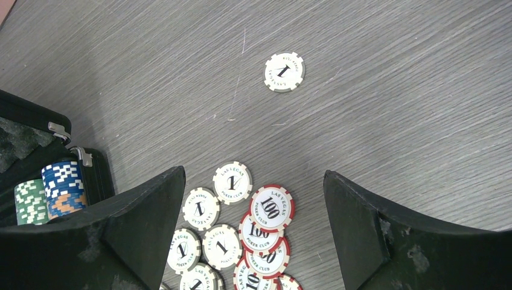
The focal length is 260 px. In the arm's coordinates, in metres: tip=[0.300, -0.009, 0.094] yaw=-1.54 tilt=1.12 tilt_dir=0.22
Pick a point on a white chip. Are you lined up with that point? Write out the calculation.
White chip: pixel (232, 177)
Where the gripper would land, going straight down: (288, 183)
Error right in the picture ≈ -0.052 m
Error up in the picture ≈ 0.007 m
Picture right, in the arm's axes = (cos(yaw), sin(yaw)) = (cos(-1.54), sin(-1.54)) = (0.031, -1.000)
Picture up, in the arm's axes = (-sin(yaw), cos(yaw)) = (1.000, 0.031)
Move = error right × picture right + error up × picture up = -0.052 × (0.031, -1.000) + 0.007 × (1.000, 0.031) = (0.005, 0.052) m
Goal = tip + move = (0.300, -0.009) + (0.005, 0.052) = (0.305, 0.043) m
Distance to move = √(0.005² + 0.052²) = 0.052 m
Lined up (within 0.02 m)? 0.052 ≥ 0.02, so no
